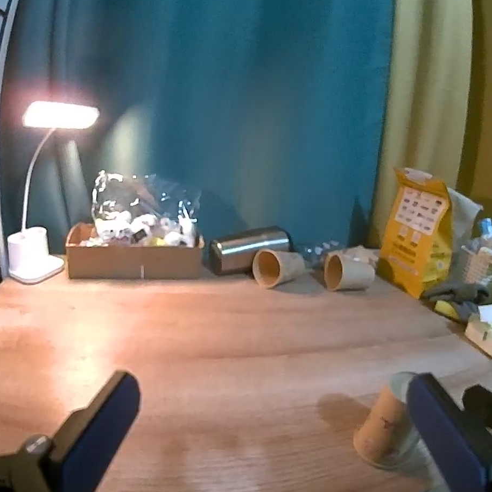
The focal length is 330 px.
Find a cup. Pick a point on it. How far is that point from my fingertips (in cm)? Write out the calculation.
Where the fingertips would meet: pixel (270, 371), depth ≈ 13.1 cm
Cup: pixel (273, 268), depth ≈ 63.0 cm
Ahead = object depth - fingertip depth = 63.0 - 13.1 = 49.9 cm
Right of the fingertips ≈ 0.6 cm
Down from the fingertips ≈ -6.8 cm
Distance = sqrt(ahead^2 + right^2 + down^2) = sqrt(49.9^2 + 0.6^2 + (-6.8)^2) = 50.4 cm
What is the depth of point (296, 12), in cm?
51.5
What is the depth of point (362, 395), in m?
0.380
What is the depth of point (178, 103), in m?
0.550
